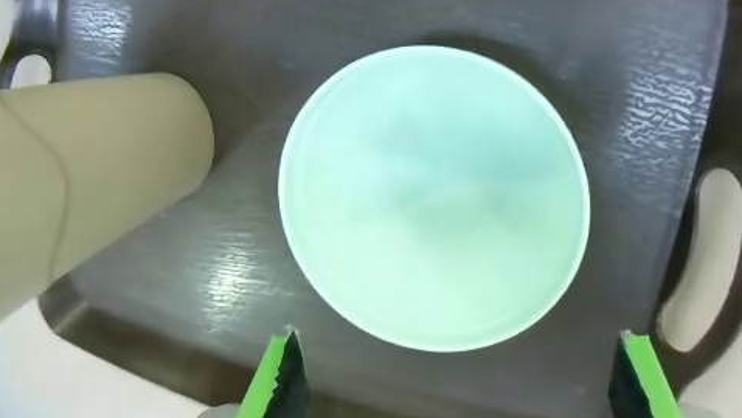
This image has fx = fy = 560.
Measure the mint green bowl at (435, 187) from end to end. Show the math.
Actual size ≈ 11.2 cm
Edge pixels: (280, 198), (589, 198)
Size in the image = 589 - 280 = 309 px
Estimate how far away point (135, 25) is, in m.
0.261
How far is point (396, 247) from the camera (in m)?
0.229
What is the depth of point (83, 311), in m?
0.323
